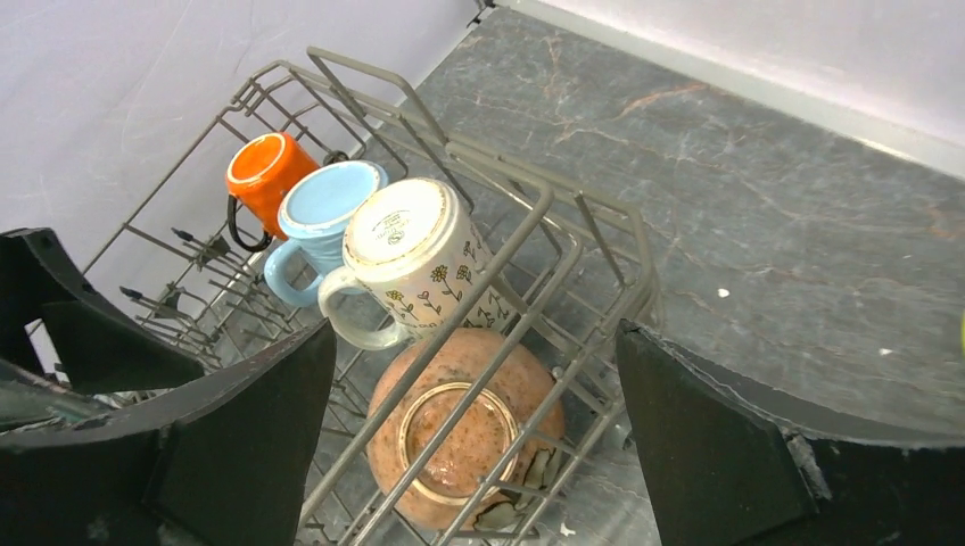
**relative to the light-blue ribbed mug seen at x=323, y=199, is the tan speckled bowl seen at x=477, y=443 left or right in the picture?
a: left b: right**
b: right

**choose one, left or right: which side of the orange mug seen at x=272, y=164 is the tan speckled bowl seen at x=477, y=443 on in the picture?
a: right b: left**
a: right

**With a forward move of 4 cm, do the fingertips end up beyond where they'd be level with the tan speckled bowl seen at x=477, y=443?
a: Yes b: No**
a: Yes

**Can you tell me which way the gripper should slide sideways to line up with the white flower-patterned mug seen at x=417, y=255?
a: right b: left**
b: left

**With the tan speckled bowl seen at x=477, y=443 as the fixed target, is the light-blue ribbed mug seen at x=323, y=199 moved down or up in the image?
a: down b: up**
a: down

**do the fingertips undershoot the orange mug seen at x=272, y=164 when the gripper goes 10 cm forward?
a: Yes b: No**
a: Yes

**Picture-wise, is the white flower-patterned mug seen at x=417, y=255 up or down from the orange mug seen at x=272, y=164?
a: up b: down**
b: down

**Seen from the camera, does the white flower-patterned mug seen at x=417, y=255 have to move closer or farther to get over to the orange mug seen at x=272, y=164?
a: closer b: farther**
b: farther

